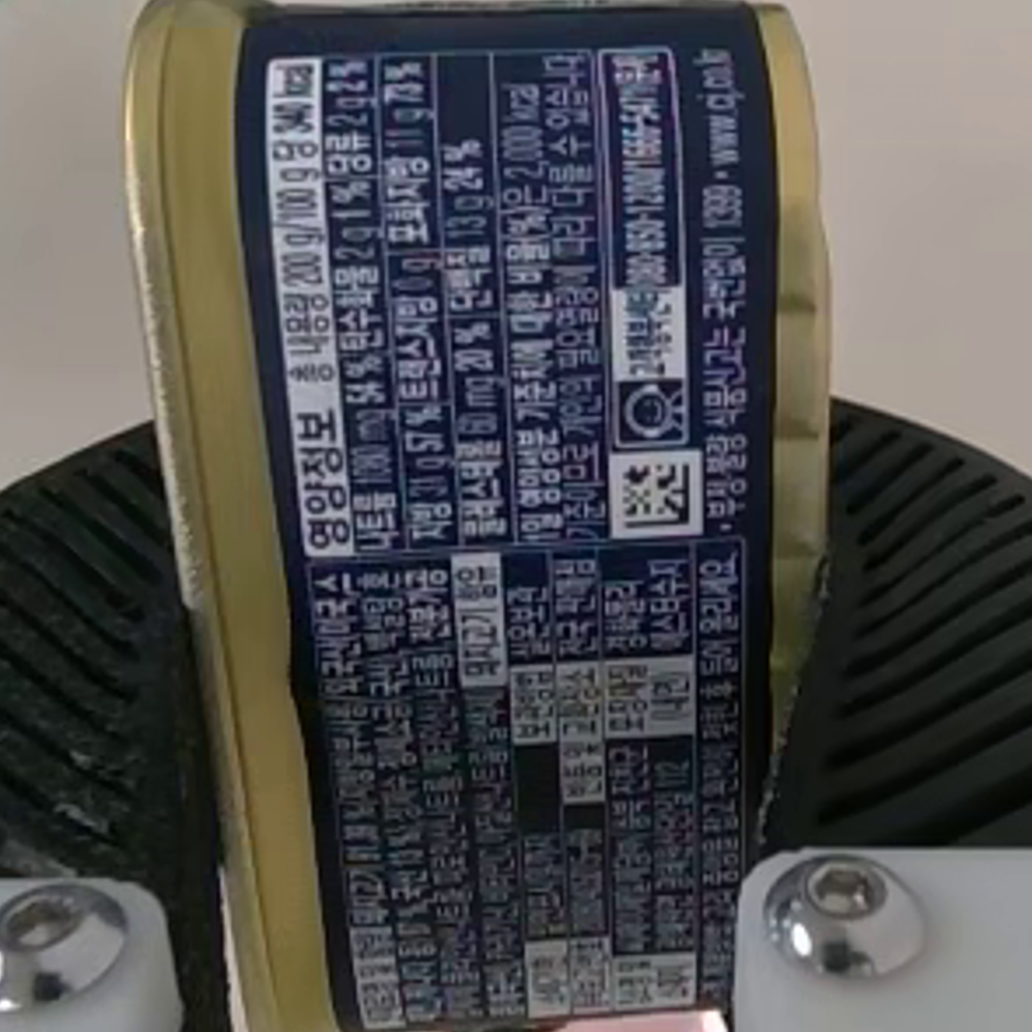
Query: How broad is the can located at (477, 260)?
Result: 46 millimetres
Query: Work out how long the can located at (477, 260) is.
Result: 77 millimetres
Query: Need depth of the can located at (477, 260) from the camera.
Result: 92 millimetres
